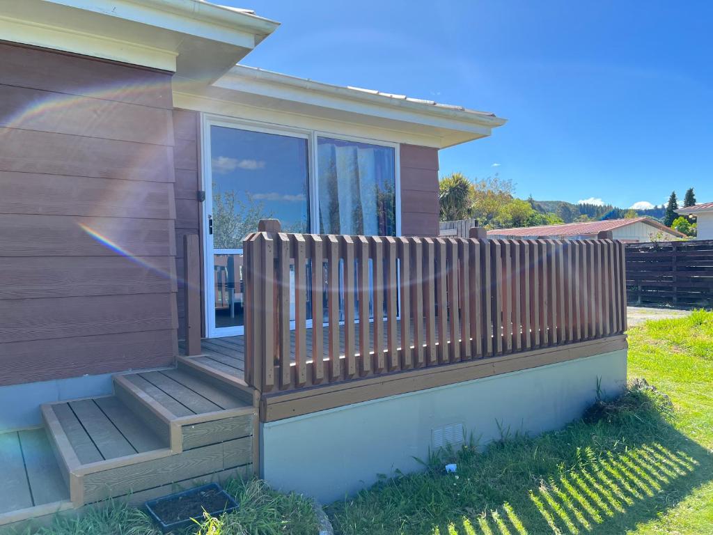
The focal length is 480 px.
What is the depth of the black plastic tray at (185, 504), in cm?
202.5
